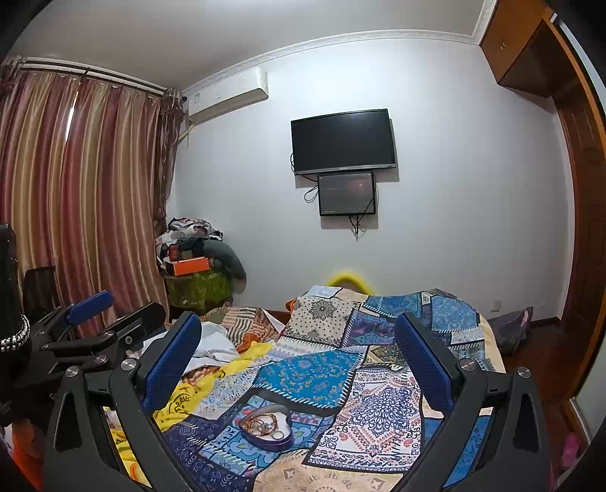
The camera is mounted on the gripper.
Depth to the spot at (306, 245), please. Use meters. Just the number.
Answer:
1.79
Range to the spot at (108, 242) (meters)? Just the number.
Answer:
1.43
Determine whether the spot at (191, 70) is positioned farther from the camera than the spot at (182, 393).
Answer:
yep
